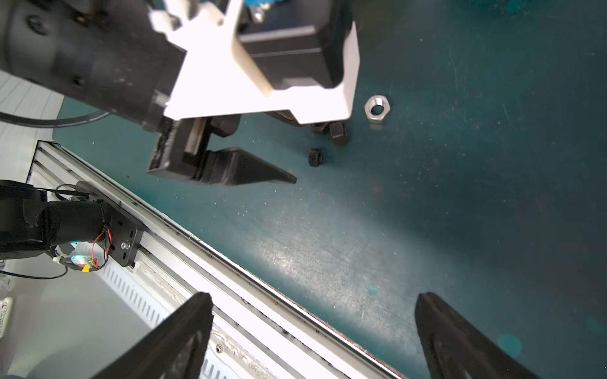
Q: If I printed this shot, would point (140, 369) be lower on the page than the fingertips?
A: Yes.
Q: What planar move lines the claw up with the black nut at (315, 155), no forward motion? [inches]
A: 0.2 inches to the right; 0.3 inches up.
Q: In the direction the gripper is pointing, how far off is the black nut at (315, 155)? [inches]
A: 6.7 inches.
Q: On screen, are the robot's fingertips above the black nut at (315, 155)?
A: No.
